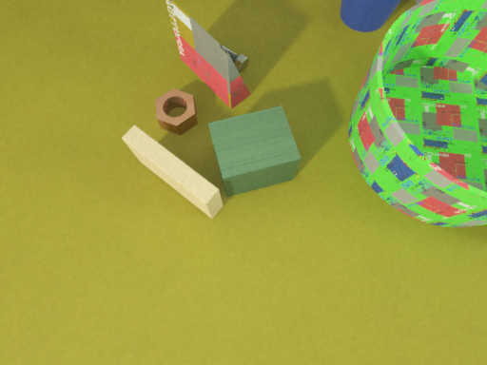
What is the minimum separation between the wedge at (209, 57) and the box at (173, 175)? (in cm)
9
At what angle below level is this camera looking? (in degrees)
71
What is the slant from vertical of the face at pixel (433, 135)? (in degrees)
90
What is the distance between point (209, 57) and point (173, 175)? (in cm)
12
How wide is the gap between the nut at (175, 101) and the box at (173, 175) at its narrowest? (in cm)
3
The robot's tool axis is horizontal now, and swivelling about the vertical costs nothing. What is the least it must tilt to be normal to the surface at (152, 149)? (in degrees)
90
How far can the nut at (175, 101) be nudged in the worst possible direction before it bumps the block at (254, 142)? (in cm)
3
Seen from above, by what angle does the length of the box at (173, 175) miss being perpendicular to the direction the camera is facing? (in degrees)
38
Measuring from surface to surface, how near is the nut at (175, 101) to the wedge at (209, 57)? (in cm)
3
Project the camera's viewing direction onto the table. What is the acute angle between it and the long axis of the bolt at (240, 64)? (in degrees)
50
